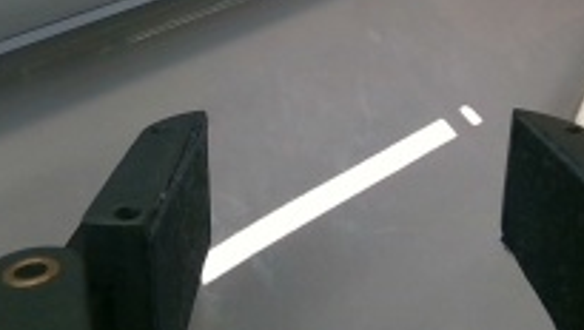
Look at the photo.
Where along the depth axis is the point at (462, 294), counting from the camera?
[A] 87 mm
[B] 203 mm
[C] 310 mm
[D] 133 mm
D
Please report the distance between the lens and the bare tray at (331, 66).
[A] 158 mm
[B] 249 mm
A
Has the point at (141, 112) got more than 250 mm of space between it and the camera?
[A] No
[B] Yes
A
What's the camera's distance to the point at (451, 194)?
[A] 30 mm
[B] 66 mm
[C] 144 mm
C
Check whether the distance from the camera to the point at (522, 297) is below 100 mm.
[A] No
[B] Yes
A
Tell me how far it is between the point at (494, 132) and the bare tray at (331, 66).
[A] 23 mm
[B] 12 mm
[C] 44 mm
C
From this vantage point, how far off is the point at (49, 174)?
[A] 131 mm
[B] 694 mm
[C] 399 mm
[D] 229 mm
A
